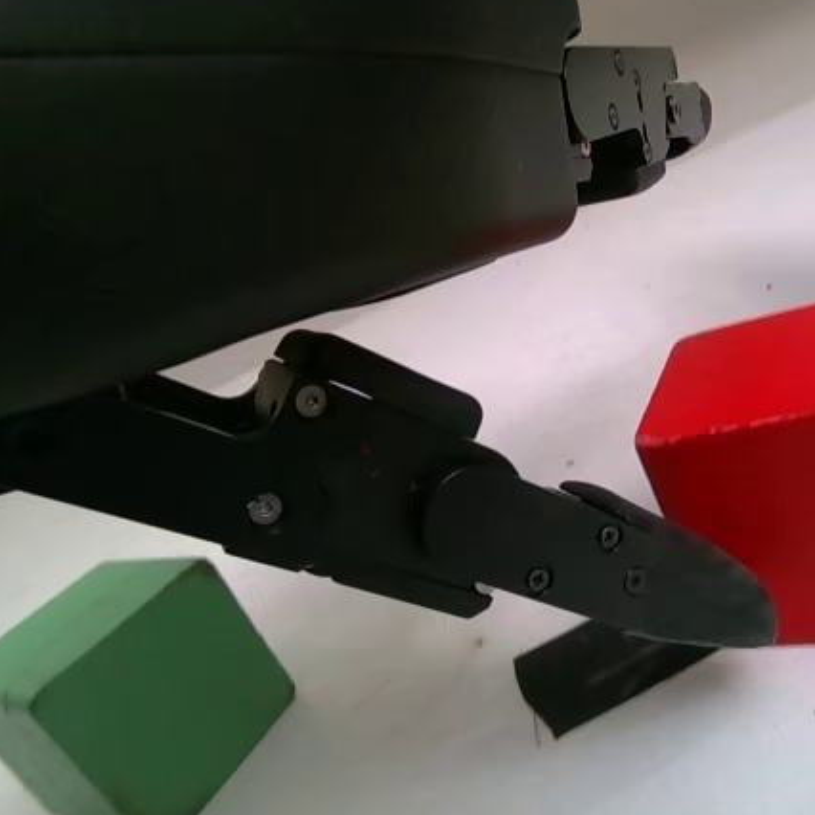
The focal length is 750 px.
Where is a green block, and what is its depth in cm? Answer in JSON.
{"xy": [121, 701], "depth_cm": 14.4}
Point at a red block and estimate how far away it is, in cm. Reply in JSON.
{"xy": [810, 463], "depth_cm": 11.6}
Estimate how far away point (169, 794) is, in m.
0.152
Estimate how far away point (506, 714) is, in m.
0.150
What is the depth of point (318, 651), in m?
0.193
